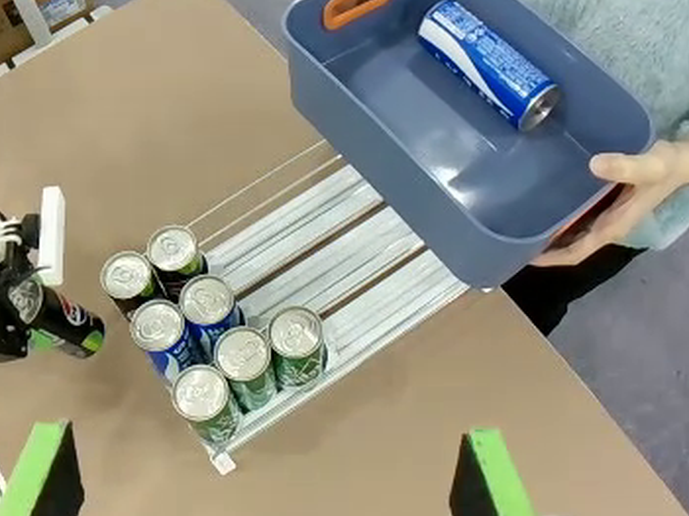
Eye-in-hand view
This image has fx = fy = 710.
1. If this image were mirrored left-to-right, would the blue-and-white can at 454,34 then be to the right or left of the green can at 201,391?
left
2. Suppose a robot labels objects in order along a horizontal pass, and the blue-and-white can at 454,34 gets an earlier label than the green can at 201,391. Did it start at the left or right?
right
